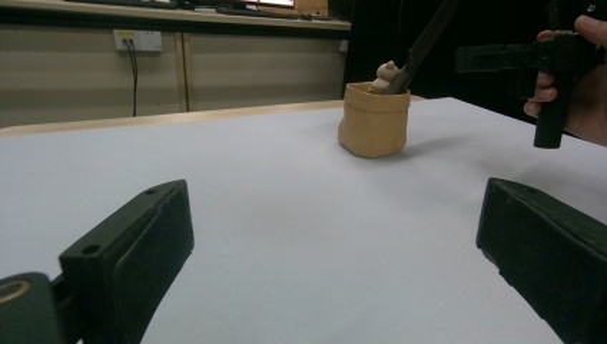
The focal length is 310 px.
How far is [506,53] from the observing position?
1.009 feet

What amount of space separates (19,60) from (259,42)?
924 millimetres

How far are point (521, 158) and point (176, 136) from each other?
0.45 meters

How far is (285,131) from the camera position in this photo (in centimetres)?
42.1

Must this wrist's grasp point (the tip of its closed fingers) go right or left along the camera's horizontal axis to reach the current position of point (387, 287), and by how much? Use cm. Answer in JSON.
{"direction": "right", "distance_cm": 4.5}

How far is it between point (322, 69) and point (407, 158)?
1.47 m

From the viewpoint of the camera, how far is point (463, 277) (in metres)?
0.22

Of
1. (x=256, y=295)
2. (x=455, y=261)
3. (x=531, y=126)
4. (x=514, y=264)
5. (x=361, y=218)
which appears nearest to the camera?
(x=514, y=264)

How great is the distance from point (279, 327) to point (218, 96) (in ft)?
4.91

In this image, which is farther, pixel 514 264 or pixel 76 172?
pixel 76 172

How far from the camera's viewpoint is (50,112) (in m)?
1.20

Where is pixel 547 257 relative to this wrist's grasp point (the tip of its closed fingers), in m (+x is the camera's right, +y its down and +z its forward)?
(0.046, 0.012, -0.043)

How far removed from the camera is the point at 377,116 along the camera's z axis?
0.35m

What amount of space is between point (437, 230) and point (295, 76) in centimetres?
153.7

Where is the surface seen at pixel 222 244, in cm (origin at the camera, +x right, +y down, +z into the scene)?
(-5.9, 5.2, 22.4)

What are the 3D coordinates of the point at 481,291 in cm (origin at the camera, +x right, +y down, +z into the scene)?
(12.0, 8.0, 20.8)

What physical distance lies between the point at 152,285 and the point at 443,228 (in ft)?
0.82

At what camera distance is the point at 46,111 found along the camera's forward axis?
1194mm

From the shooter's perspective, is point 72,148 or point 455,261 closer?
point 455,261

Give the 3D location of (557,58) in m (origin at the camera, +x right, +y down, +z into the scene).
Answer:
(0.233, -0.105, 0.284)

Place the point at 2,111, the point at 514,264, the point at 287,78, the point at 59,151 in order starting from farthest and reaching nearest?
the point at 287,78 > the point at 2,111 > the point at 59,151 > the point at 514,264

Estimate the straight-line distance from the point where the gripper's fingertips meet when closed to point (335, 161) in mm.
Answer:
248

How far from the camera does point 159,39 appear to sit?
4.162ft

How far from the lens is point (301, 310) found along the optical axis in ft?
0.60

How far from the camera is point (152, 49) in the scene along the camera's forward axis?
1.27 metres

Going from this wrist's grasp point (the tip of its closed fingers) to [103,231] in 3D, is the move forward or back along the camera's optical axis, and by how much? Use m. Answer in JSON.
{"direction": "back", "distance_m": 0.049}

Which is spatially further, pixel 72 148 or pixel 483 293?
pixel 72 148
